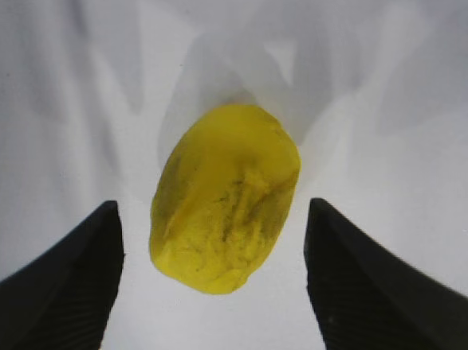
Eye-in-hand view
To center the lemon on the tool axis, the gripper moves 0.5 cm to the right and 0.6 cm up.
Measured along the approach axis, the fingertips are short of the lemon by 0.7 cm.
